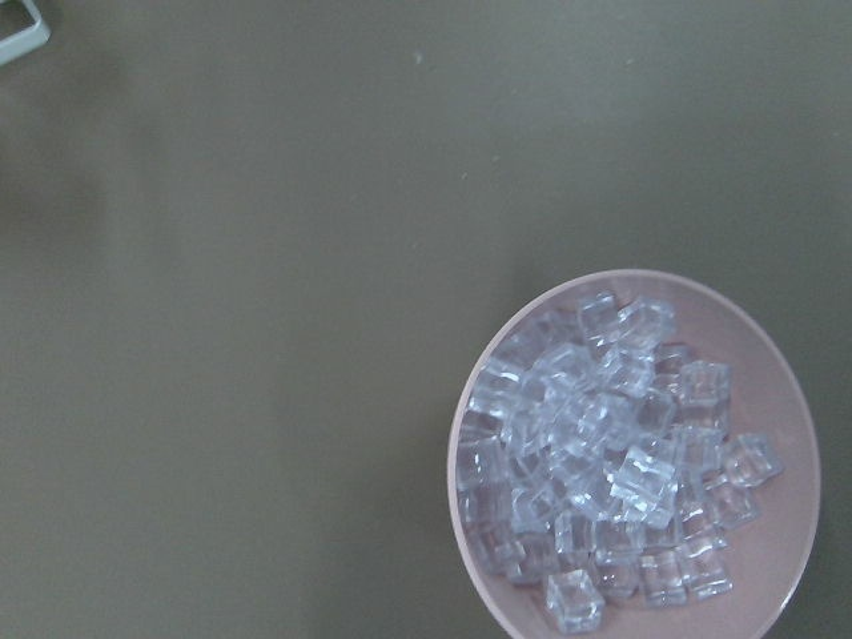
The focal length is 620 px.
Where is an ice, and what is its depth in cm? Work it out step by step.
Pixel: (575, 605)
Opposite edges: (548, 608), (602, 596)
Size in pixels = √((602 - 548)² + (608 - 596)²) = 55 px
True size ≈ 3.2 cm
Distance = focal length × true size / size in pixels = 620 × 3.2 / 55 = 36.1 cm
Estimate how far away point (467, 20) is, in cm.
46.6
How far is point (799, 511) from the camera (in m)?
0.333
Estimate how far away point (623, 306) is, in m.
0.363
